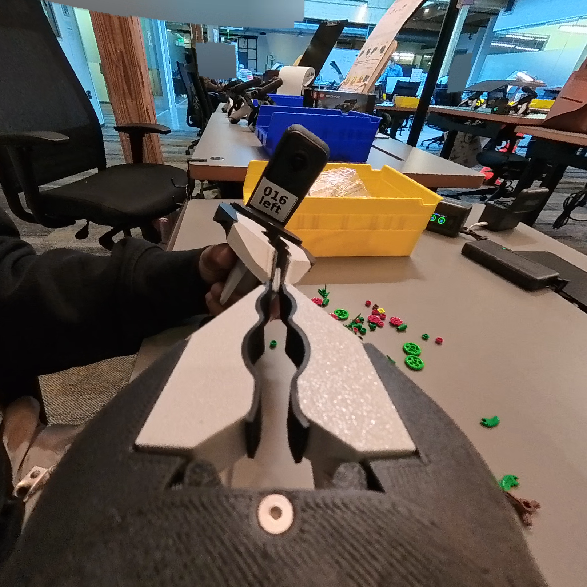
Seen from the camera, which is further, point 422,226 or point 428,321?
point 422,226

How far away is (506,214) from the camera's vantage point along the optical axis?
2.065 feet

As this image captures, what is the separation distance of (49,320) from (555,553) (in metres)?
0.43

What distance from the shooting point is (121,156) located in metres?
3.39

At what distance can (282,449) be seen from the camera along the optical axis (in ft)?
0.74

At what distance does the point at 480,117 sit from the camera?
7.125 ft

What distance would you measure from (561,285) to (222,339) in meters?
0.56

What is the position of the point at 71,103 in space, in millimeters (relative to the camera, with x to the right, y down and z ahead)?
(-854, -720, 1118)

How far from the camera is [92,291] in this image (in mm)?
279

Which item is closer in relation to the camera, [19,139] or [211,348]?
[211,348]

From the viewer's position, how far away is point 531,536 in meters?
0.20

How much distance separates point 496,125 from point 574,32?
15.843 feet

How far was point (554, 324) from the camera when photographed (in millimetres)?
400

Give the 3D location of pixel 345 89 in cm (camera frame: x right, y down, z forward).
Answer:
(20.9, -83.9, 128.8)

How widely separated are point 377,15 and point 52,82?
624.1 centimetres

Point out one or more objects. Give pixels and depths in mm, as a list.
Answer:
- yellow bin [343, 219]: 457 mm

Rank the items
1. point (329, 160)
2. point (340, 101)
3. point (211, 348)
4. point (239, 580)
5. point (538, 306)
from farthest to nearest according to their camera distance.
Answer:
point (340, 101) > point (329, 160) > point (538, 306) > point (211, 348) > point (239, 580)

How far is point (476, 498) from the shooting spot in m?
0.06
